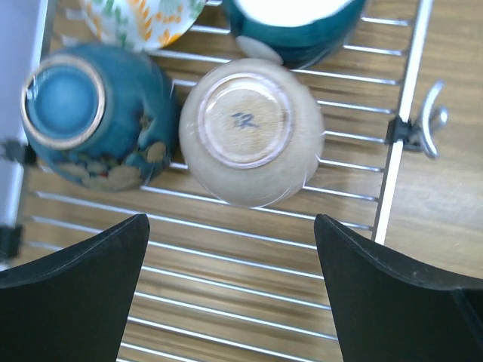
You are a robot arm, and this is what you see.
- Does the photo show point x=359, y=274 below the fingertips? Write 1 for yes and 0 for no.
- 1
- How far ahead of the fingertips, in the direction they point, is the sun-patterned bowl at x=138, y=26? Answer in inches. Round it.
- approx. 7 inches
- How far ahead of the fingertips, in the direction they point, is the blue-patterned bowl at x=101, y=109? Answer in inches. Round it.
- approx. 3 inches
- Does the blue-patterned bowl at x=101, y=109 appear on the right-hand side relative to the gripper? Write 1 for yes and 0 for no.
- 0
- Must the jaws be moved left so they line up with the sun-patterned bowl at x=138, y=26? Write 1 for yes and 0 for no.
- 1
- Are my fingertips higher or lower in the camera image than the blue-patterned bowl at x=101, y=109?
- lower
